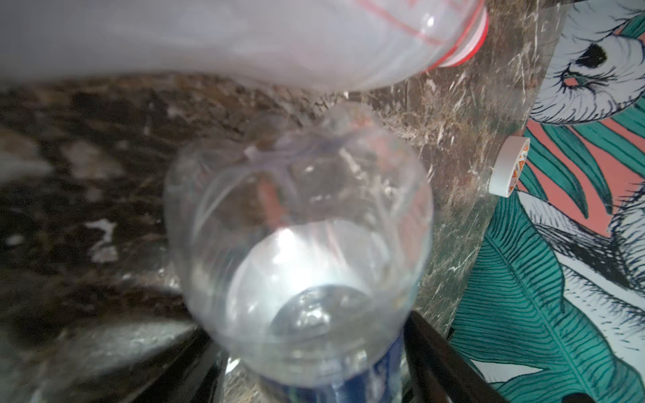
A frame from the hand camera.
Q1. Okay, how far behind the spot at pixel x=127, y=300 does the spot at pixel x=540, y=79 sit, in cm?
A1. 33.2 cm.

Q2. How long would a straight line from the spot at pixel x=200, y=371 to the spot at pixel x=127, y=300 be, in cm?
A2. 3.1 cm.

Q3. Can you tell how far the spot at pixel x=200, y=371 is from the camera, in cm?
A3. 6.9 cm.

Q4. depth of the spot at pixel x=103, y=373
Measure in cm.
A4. 7.1 cm.

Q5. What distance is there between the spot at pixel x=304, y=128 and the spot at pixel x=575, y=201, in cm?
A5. 61.6 cm.

